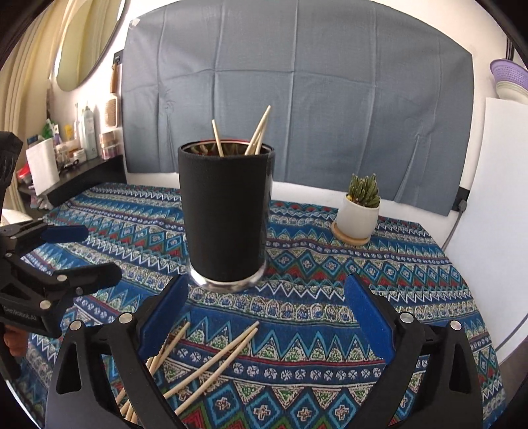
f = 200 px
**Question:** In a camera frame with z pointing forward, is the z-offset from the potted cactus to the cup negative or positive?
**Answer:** Negative.

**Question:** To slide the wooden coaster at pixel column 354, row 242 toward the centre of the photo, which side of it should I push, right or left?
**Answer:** Right.

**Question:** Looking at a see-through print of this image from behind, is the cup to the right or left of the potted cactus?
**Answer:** Right.

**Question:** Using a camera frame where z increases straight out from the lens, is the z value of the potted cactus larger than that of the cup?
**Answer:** Yes.

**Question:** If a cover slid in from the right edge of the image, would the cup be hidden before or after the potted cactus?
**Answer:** After.

